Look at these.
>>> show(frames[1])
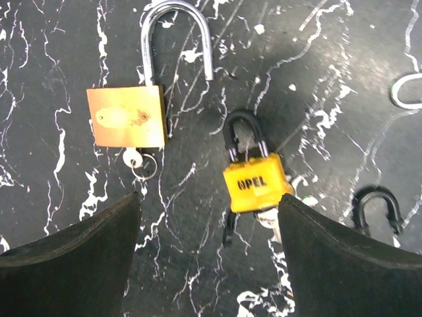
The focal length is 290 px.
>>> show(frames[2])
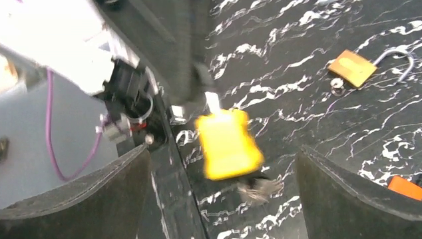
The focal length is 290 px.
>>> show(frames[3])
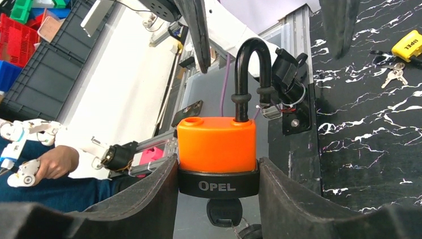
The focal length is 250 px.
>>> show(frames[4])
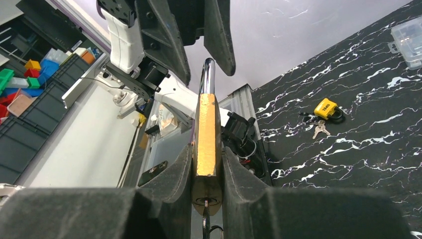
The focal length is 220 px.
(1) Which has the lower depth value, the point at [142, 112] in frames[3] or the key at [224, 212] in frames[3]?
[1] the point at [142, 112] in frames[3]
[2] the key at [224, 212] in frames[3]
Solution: 2
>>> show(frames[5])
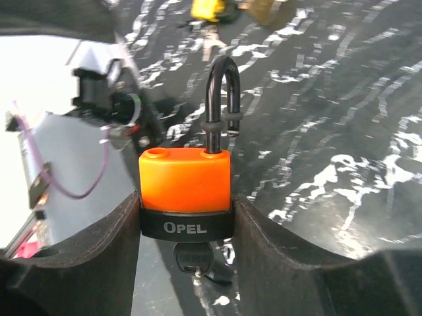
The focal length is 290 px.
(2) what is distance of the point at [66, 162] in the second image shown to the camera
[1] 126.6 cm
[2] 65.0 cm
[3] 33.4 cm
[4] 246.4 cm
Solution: 2
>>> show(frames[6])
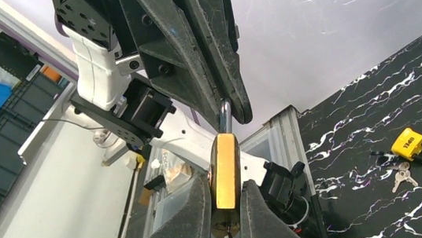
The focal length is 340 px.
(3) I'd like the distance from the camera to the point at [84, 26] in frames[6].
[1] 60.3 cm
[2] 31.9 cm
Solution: 2
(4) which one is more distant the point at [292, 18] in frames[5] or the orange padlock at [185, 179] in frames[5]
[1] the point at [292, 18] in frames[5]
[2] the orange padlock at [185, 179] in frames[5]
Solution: 1
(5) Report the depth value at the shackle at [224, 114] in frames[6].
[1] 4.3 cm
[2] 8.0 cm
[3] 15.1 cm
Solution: 3
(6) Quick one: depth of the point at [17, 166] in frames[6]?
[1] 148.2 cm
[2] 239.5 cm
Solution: 2
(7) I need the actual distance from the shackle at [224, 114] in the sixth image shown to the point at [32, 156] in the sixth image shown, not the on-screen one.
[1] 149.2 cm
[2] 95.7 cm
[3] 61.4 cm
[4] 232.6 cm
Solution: 2
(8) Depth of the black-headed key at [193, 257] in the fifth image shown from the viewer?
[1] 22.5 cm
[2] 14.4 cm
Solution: 2
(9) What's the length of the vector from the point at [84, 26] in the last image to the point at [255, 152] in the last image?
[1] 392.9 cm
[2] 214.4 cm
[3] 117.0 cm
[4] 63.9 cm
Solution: 4
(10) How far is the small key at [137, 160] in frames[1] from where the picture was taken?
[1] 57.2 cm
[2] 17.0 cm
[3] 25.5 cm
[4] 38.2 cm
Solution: 3
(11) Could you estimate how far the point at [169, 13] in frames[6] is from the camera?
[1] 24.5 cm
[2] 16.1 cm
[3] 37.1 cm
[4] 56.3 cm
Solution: 2
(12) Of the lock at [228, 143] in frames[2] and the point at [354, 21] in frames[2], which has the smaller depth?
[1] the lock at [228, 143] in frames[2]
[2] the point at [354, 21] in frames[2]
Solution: 1
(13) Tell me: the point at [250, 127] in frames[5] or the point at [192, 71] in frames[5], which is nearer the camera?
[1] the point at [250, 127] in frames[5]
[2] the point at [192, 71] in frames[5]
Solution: 1
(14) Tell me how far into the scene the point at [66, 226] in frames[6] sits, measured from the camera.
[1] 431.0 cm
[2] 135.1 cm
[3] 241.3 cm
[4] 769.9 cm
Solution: 3
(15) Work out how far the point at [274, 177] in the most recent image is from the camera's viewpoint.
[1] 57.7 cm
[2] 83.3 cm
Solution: 1
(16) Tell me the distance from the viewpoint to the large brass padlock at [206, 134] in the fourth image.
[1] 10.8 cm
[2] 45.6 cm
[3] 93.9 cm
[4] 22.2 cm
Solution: 1
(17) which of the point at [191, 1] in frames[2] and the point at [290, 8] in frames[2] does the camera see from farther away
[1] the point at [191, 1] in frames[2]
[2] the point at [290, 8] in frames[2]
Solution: 2
